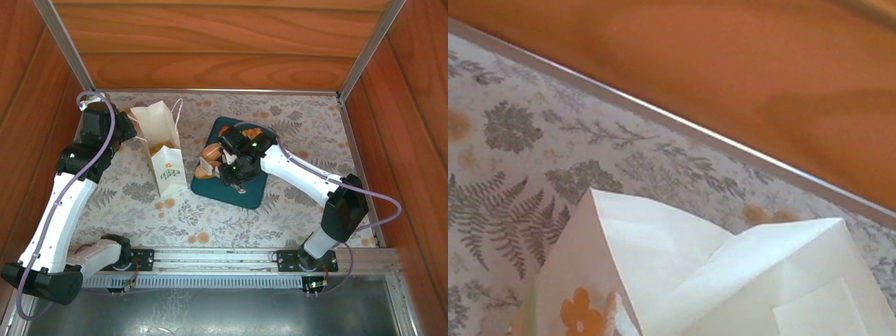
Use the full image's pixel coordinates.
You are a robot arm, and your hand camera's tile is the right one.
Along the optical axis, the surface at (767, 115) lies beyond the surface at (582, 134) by 86 millimetres.
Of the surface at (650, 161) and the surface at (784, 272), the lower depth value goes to the surface at (784, 272).
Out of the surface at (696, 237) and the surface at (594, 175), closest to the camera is the surface at (696, 237).
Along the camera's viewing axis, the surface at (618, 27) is 588 millimetres out.
